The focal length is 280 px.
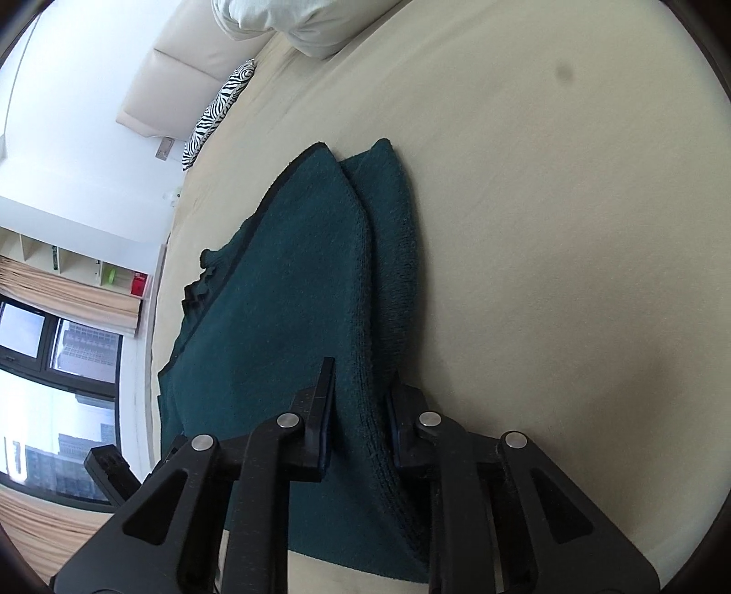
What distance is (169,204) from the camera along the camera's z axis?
1.437 metres

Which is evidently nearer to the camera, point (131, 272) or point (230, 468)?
point (230, 468)

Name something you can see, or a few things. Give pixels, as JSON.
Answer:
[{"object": "window", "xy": [46, 366]}, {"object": "sweater", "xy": [293, 297]}]

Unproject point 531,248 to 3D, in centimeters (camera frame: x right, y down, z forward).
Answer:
(6.0, -1.7, 8.4)

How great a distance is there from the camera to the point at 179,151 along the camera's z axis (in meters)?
1.262

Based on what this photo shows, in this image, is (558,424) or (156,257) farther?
(156,257)

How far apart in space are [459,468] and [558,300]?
0.059 m

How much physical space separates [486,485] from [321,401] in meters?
0.059

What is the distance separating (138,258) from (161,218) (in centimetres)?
30.2

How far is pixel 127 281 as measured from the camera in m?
1.603

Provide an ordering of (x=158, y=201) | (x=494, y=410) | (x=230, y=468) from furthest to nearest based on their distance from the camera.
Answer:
(x=158, y=201), (x=494, y=410), (x=230, y=468)

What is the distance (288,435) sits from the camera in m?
0.072

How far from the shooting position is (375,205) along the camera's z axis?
0.457 feet

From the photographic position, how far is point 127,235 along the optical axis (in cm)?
126.8

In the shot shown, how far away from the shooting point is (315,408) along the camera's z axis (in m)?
0.086

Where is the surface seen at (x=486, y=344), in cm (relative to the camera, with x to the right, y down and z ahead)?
(4.4, 1.7, 9.0)

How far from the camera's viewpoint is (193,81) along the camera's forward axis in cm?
84.6

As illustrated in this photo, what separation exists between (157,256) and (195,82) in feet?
3.238
